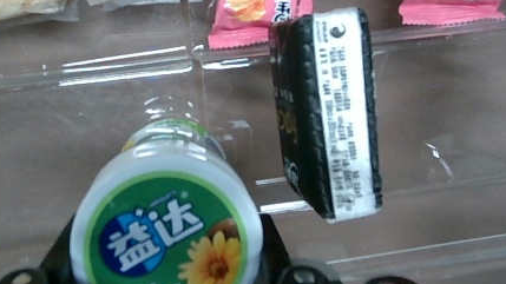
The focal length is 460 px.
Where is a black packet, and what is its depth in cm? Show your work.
Location: (321, 51)
Edge pixels: (317, 13), (335, 220)
Apparent size = sqrt((335 - 317)^2 + (220 - 13)^2) = 208 px
Real size: about 7.4 cm
Distance = focal length * real size / apparent size = 460 * 7.4 / 208 = 16.4 cm
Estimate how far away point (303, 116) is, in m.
0.17
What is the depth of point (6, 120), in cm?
28.4
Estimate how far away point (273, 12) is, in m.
0.24
